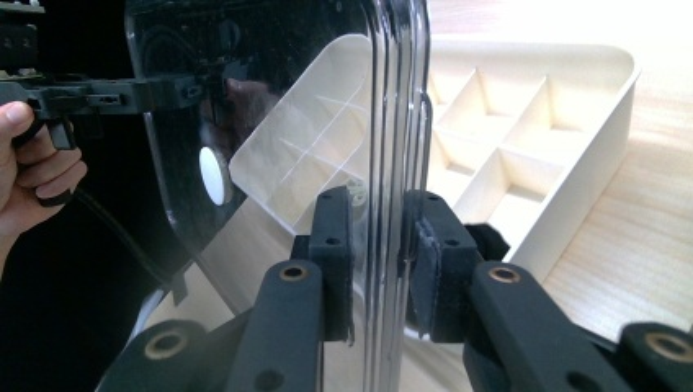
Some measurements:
Is the camera more than 500 mm away from the point at (536, 270)? Yes or no?
No
Camera distance of the point at (626, 133)? Reply in plain English.
The range from the camera to the point at (626, 133) is 210 mm.
Need to know the nearer one: the point at (348, 263) or the point at (22, 195). Reply in plain English.
For the point at (348, 263) versus the point at (22, 195), closer to the camera is the point at (348, 263).
Guess how far the point at (533, 79) is from the lens. Reply in plain English.
The camera sees the point at (533, 79) at a depth of 252 mm.
Is the point at (541, 57) further away from the camera than the point at (440, 75)? Yes or no?
No
